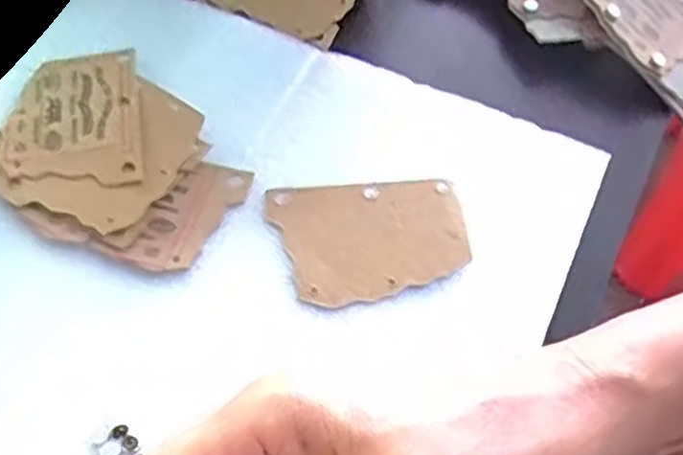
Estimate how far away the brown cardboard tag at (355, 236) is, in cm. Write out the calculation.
Edges: (284, 251), (469, 239)
True size ≈ 7.3 cm
Size in pixels = √((469 - 284)² + (251 - 239)²) = 185 px
Focal length ≈ 760 px
Depth = focal length × true size / size in pixels = 760 × 7.3 / 185 = 30.0 cm
